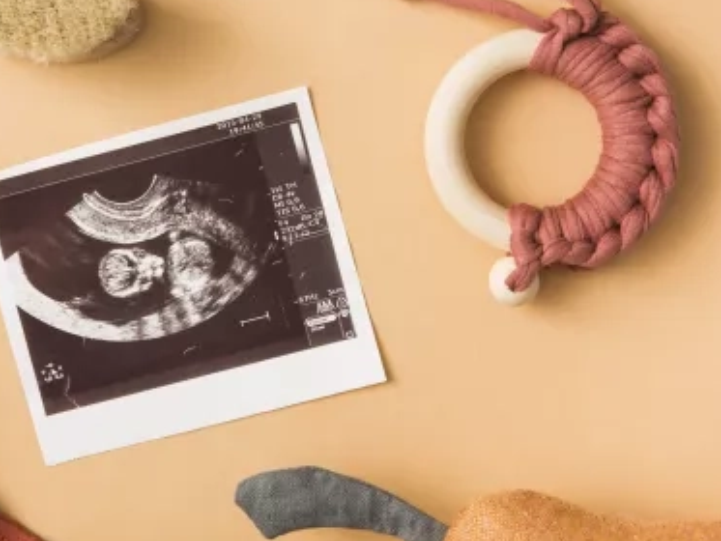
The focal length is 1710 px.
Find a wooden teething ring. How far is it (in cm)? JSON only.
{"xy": [571, 62], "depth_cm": 52.4}
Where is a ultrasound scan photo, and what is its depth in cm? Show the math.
Location: (169, 259)
Opposite edges: (2, 298), (343, 232)
Size in the image = √((343 − 2)² + (298 − 232)²) = 347 px
Real size ≈ 11.1 cm
Distance from the camera = focal length × real size ÷ size in the image = 1710 × 11.1 ÷ 347 = 54.7 cm
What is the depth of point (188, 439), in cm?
54.9
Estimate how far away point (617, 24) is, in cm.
52.7
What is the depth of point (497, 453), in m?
0.544
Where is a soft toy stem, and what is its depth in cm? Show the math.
Location: (333, 507)
Opposite edges: (236, 489), (445, 526)
Size in the image = √((445 − 236)² + (526 − 489)²) = 212 px
Real size ≈ 6.4 cm
Distance from the camera = focal length × real size ÷ size in the image = 1710 × 6.4 ÷ 212 = 51.6 cm
